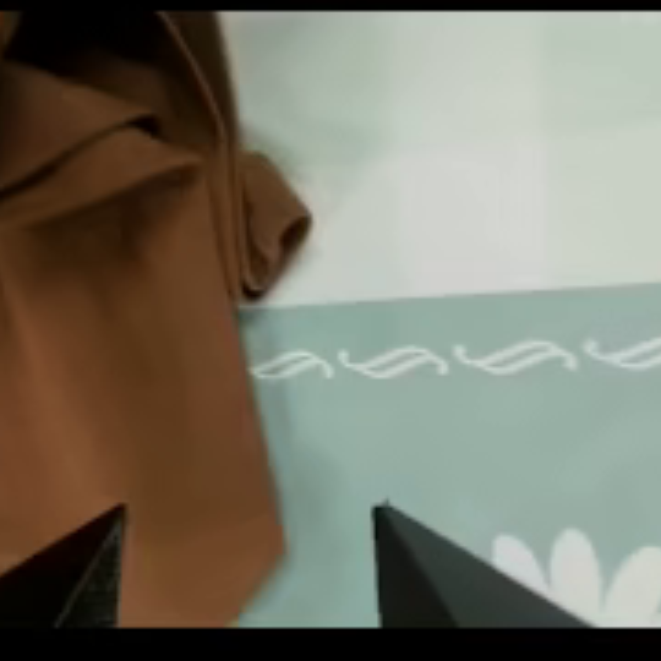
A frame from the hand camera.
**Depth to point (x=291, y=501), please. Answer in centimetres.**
27.8 centimetres from the camera.

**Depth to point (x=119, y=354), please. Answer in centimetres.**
26.5 centimetres from the camera.

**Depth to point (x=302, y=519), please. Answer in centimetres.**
27.9 centimetres from the camera.

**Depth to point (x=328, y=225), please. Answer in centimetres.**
24.9 centimetres from the camera.

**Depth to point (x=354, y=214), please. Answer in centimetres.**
24.6 centimetres from the camera.

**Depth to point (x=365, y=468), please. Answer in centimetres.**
26.7 centimetres from the camera.

